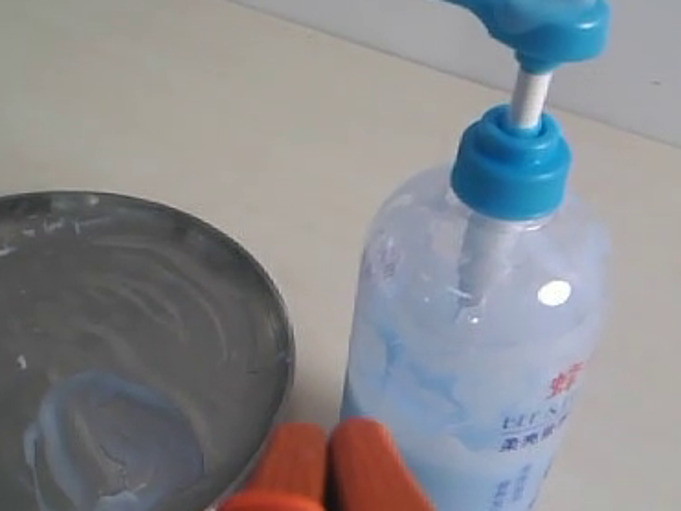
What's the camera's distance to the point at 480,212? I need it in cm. 28.7
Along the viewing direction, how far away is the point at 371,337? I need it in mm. 324
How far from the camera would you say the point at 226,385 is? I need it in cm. 47.7
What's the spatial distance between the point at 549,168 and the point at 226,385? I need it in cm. 25.3
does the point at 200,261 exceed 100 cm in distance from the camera no
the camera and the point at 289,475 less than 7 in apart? yes
